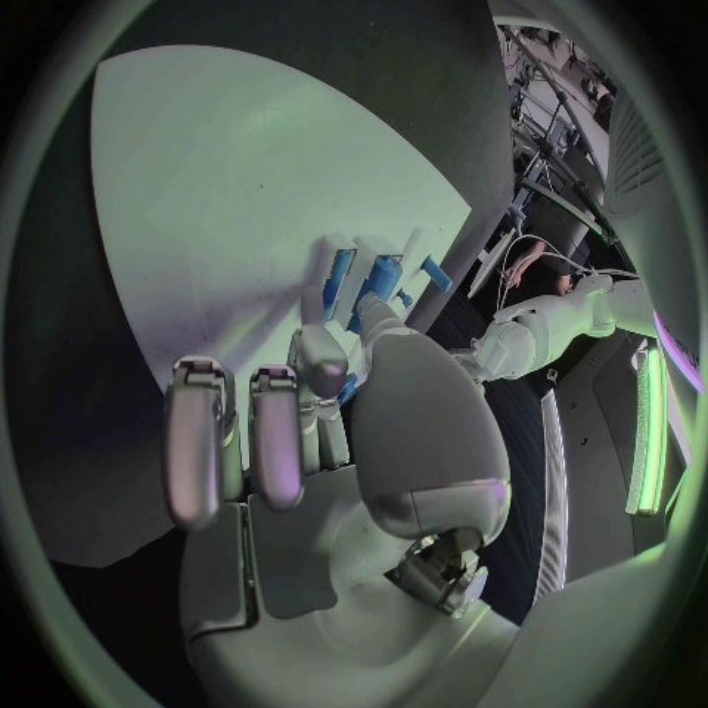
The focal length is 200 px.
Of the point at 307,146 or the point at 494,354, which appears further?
the point at 494,354

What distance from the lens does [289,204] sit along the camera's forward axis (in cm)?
8.6

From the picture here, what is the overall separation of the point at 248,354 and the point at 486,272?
1786 millimetres

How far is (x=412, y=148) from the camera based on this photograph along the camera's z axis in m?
0.11

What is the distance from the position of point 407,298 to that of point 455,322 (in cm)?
192.0

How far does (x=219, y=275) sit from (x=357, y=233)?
9.6 cm

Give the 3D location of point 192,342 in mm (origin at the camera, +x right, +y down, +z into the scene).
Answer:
(-88, -4, 92)

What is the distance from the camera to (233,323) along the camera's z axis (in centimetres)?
10.8

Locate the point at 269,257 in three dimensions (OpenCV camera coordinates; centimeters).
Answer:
(-4.3, -4.2, 9.8)

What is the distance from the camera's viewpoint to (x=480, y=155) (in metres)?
0.17

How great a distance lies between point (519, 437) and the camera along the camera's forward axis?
4.470 feet

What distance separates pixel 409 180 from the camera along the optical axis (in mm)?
130

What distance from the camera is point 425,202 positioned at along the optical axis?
0.16 m

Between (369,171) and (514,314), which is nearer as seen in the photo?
(369,171)

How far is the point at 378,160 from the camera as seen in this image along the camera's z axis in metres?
0.10

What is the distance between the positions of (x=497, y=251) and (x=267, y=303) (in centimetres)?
175.7

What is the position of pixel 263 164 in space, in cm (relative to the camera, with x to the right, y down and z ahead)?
(-3.6, -6.3, 6.5)

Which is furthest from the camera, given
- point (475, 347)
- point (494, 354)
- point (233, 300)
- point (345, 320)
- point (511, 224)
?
point (511, 224)

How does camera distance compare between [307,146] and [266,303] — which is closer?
[307,146]

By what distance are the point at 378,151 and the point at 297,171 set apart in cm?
5.5

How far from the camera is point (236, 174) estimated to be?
0.06 m

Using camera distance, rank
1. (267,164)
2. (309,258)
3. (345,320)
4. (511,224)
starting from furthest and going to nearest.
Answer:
(511,224) > (345,320) > (309,258) > (267,164)

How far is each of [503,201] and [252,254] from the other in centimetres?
61.7
